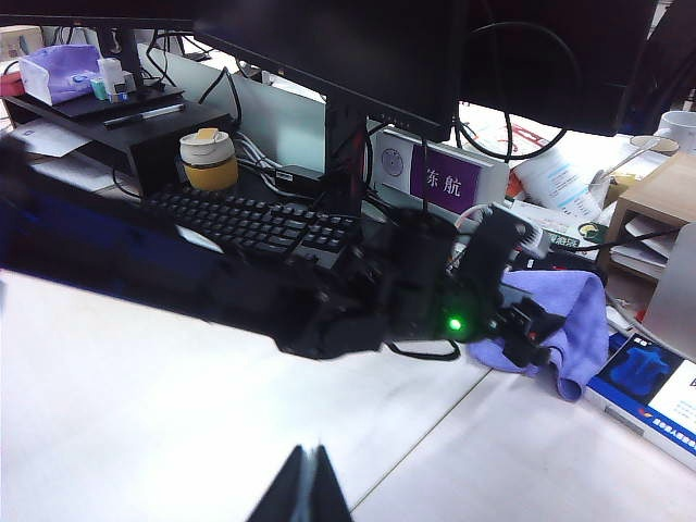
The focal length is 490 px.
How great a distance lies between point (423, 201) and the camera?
724 millimetres

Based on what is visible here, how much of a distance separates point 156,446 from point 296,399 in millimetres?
141

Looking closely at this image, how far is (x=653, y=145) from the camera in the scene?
0.872 m

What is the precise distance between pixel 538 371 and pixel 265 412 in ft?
0.986

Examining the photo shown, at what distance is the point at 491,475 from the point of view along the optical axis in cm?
45.2

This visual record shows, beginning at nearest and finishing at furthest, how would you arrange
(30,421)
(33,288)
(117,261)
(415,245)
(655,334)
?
(117,261)
(415,245)
(30,421)
(655,334)
(33,288)

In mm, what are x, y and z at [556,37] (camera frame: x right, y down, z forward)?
(237, -260, 583)

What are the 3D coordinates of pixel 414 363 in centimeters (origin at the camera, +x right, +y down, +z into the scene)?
(6.9, 11.9, 56.5)

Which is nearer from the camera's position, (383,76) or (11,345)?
(383,76)

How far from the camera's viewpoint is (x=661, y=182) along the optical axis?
636 millimetres

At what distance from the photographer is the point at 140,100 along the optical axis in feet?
3.040

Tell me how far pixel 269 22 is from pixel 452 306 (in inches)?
17.16

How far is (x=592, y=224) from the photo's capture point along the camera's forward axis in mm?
670

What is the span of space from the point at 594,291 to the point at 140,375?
0.524 metres

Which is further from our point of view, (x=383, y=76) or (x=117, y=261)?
(x=383, y=76)

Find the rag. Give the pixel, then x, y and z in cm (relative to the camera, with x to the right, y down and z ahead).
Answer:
(576, 315), at (25.7, 6.5, 57.4)

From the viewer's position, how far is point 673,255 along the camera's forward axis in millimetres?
523

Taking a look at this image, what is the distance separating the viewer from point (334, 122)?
667 millimetres

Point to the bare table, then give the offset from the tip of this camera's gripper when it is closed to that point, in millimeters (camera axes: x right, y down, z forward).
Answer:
[132,371], offset (-240, 88, 462)
